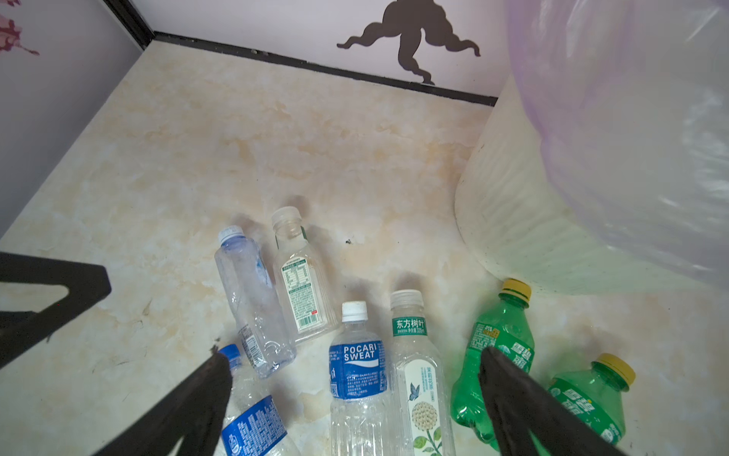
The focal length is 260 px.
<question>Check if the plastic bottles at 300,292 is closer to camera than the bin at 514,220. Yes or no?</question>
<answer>No</answer>
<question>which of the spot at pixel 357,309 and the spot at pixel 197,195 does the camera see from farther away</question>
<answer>The spot at pixel 197,195, I'd say.</answer>
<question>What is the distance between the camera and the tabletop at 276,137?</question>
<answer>Its depth is about 43.7 centimeters.</answer>
